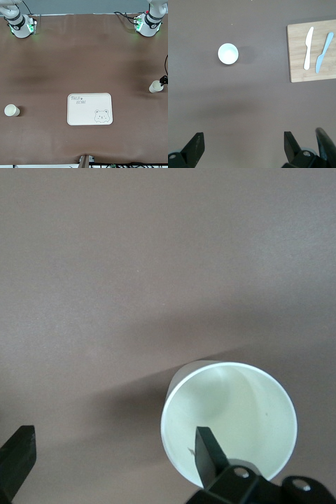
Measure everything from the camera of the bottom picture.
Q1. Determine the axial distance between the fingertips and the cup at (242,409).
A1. 0.047 m

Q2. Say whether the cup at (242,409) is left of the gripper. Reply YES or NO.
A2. NO

